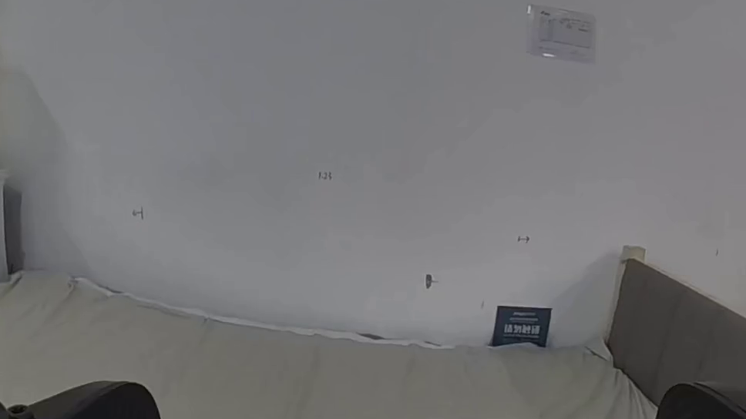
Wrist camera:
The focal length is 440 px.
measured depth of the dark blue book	130.4 cm
